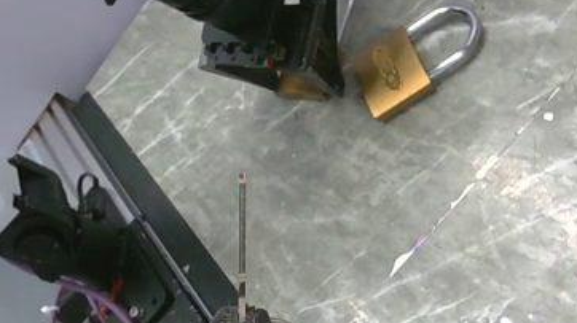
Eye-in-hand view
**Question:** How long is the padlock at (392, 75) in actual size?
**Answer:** ~10.0 centimeters

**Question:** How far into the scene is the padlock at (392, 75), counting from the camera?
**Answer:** ~48.7 centimeters

